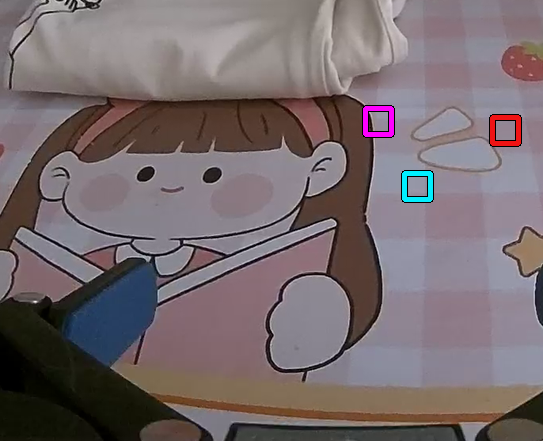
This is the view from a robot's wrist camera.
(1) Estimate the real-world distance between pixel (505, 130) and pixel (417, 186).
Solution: 60 millimeters.
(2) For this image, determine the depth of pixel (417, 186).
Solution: 266 millimeters.
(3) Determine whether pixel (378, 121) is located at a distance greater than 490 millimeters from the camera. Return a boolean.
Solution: False
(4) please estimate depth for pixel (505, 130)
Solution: 279 millimeters.
